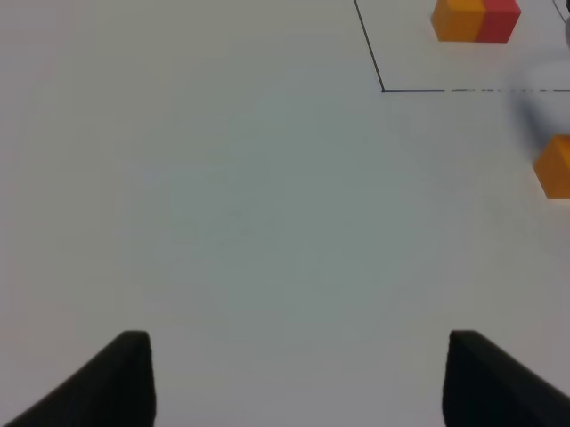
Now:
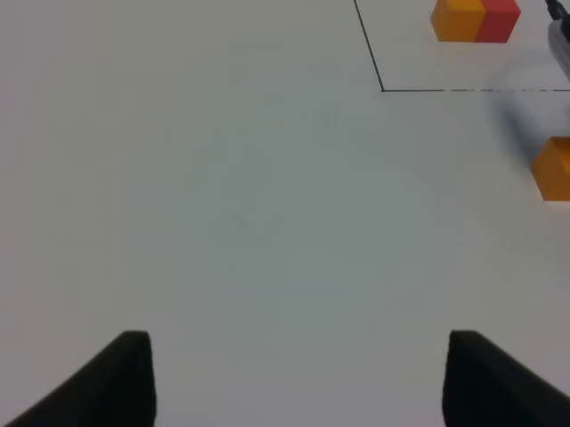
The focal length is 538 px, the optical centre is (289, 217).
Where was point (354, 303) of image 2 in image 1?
[356, 304]
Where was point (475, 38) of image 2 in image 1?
[475, 38]
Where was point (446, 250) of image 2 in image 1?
[449, 250]
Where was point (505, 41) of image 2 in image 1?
[506, 41]
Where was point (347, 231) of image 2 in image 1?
[349, 231]
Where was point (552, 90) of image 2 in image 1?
[554, 89]
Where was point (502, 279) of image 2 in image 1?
[506, 279]
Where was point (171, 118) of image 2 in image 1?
[171, 119]
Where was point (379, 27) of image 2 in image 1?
[380, 27]
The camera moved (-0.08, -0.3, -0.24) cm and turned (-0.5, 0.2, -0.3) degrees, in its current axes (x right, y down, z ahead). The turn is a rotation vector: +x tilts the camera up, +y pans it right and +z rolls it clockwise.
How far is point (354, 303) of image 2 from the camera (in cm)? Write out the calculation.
Match in image 1: (356, 304)
Lens distortion: small
With the camera's turn undone = (356, 304) rotated by (0.5, -0.2, 0.3) degrees = (354, 299)
Shift in y = 299 - 303 = -4 px, too small to triangulate
Depth by eye ≈ 32.3 cm
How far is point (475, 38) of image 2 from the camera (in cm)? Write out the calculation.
Match in image 1: (475, 38)
Lens distortion: small
With the camera's turn undone = (475, 38) rotated by (0.5, -0.2, 0.3) degrees = (474, 34)
Shift in y = 34 - 38 = -4 px, too small to triangulate
Depth by eye ≈ 49.8 cm
